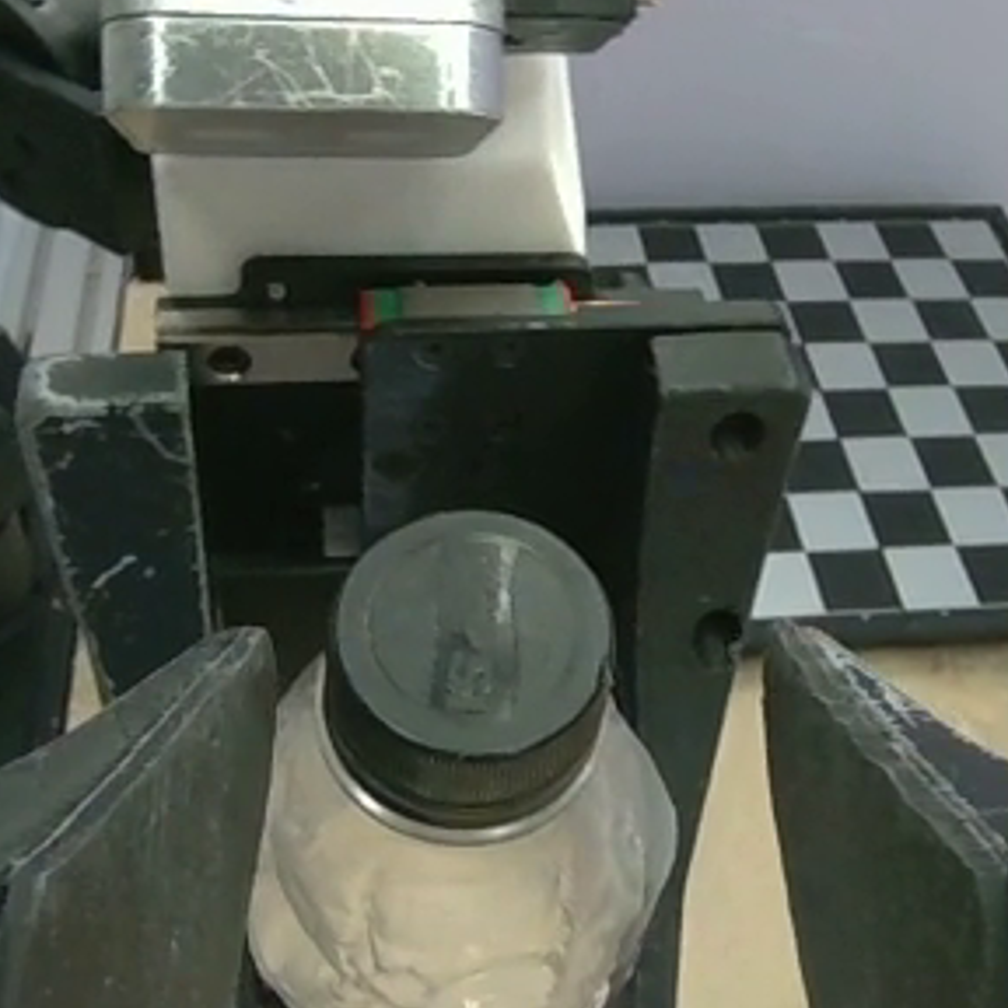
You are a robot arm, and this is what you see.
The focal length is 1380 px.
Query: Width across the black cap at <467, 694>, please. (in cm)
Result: It measures about 2.7 cm.
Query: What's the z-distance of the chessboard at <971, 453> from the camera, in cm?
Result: About 68.2 cm from the camera.
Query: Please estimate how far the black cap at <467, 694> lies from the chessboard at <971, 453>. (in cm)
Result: Looks like 59.3 cm.
